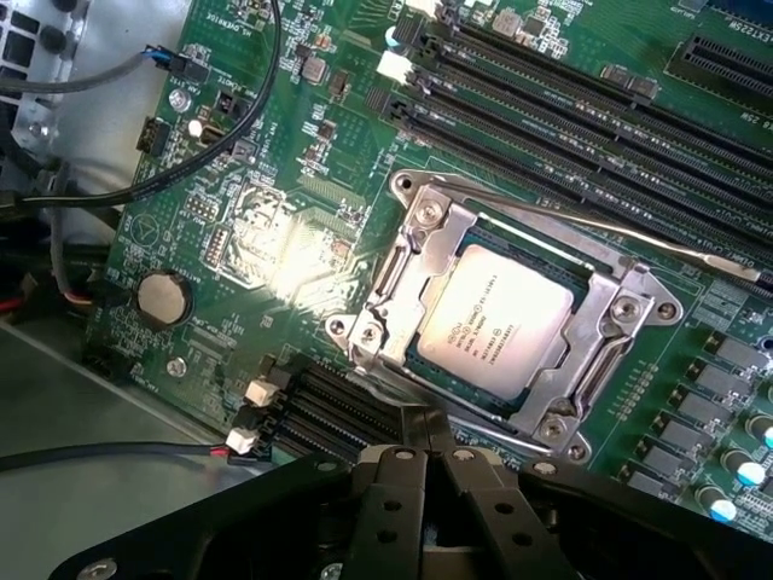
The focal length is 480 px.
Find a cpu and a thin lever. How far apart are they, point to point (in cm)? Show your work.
Cpu: pixel (495, 320), depth ~ 15.4 cm
Thin lever: pixel (631, 231), depth ~ 14.5 cm
Difference in the image plane ~ 4.9 cm
Depth difference = 15.4 - 14.5 = 0.9 cm
Distance = sqrt(difference in the image plane**2 + depth difference**2) = sqrt(4.9**2 + 0.9**2) = 5.0 cm
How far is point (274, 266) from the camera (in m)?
0.175
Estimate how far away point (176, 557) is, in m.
0.073
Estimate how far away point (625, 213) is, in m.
0.146
